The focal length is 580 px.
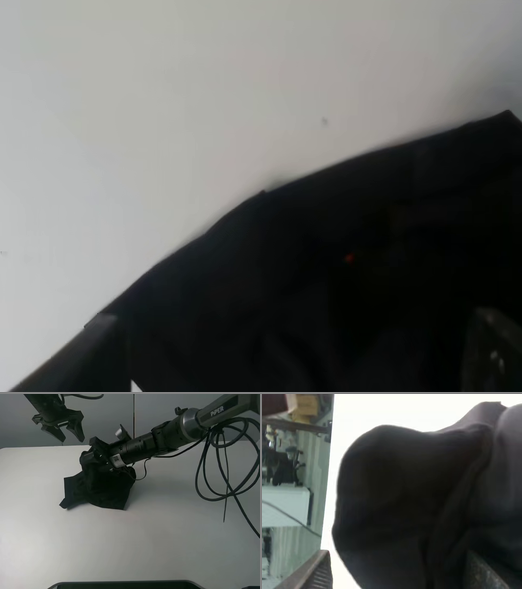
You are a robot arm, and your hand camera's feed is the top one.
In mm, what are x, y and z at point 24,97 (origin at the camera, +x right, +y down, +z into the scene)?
(-105, -44, 263)

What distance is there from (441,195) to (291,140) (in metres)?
0.075

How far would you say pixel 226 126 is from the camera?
274 mm

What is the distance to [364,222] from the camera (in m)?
0.278

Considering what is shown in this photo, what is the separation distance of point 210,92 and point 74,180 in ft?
0.245

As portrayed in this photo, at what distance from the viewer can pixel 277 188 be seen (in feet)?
0.910

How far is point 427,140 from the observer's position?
0.925ft

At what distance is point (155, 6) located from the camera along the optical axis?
0.865 feet

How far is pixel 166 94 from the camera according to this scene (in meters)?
0.269

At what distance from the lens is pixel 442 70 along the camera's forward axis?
0.284 m

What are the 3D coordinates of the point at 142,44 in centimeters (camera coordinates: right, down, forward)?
(-5.3, -6.8, 26.5)

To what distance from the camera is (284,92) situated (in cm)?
27.6

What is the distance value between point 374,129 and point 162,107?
102mm

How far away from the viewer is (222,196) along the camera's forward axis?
0.914ft

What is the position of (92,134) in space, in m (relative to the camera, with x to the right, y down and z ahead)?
(-0.077, -0.028, 0.268)

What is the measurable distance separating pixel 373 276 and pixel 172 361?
101mm

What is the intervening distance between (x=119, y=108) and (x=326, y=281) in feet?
0.410
